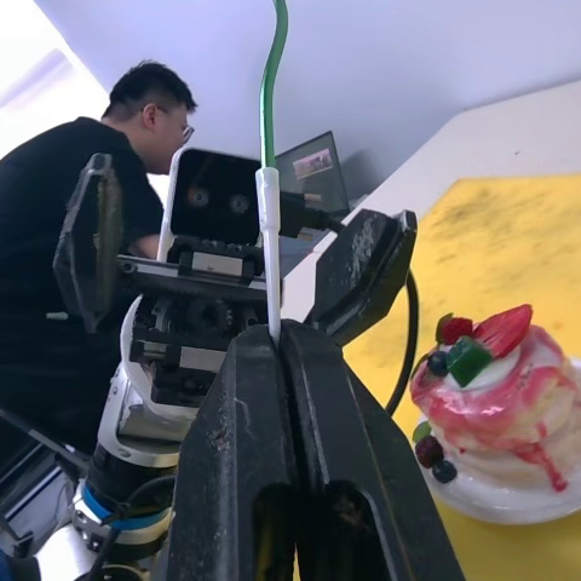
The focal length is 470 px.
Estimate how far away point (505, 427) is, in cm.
23.0
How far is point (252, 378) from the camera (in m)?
0.074
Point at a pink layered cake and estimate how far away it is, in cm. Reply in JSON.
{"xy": [513, 420], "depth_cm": 22.8}
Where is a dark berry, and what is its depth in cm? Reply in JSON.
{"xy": [443, 471], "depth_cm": 27.6}
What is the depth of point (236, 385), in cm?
7.3
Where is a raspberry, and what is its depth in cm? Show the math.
Pixel: (459, 327)
Edges: (441, 331), (472, 331)
Span in the image = 472 − 441 = 31 px
Actual span ≈ 1.6 cm
Distance = focal length × actual span ÷ span in the image = 470 × 1.6 ÷ 31 = 24.3 cm
